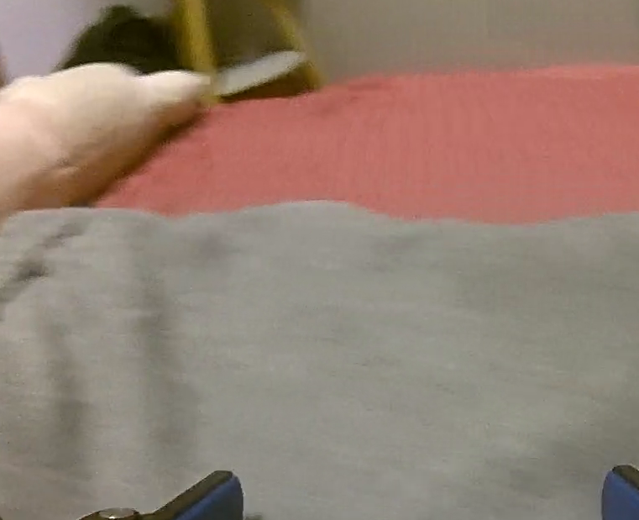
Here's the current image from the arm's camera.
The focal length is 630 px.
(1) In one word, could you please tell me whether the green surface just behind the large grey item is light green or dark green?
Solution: Red
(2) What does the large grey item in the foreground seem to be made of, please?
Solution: It seems to be made of soft fabric.
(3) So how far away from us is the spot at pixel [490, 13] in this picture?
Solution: 175.8 cm, roughly.
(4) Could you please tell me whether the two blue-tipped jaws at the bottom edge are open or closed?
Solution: The jaws are open, with a wide gap between them.
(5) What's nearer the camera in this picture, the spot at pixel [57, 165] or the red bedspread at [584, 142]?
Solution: The red bedspread at [584, 142] is nearer.
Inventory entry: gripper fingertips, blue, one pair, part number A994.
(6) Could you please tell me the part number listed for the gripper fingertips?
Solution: The part number listed for the gripper fingertips is A994.
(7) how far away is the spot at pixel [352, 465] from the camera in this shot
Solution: Close to 16.6 cm.
